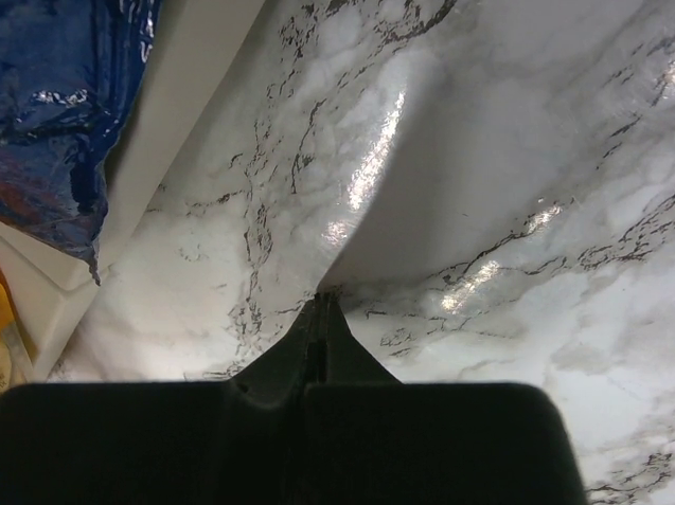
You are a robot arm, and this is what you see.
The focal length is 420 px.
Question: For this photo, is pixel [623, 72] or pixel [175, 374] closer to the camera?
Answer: pixel [623, 72]

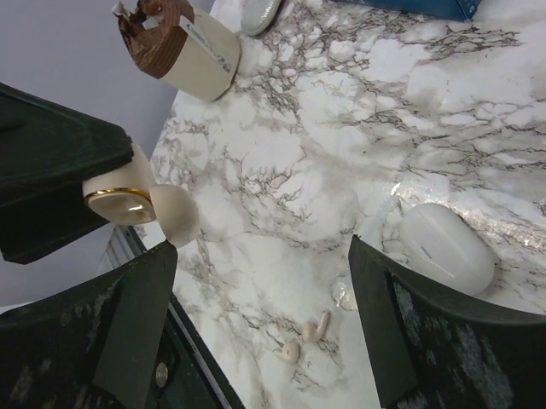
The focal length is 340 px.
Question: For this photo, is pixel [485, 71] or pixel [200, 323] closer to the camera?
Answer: pixel [485, 71]

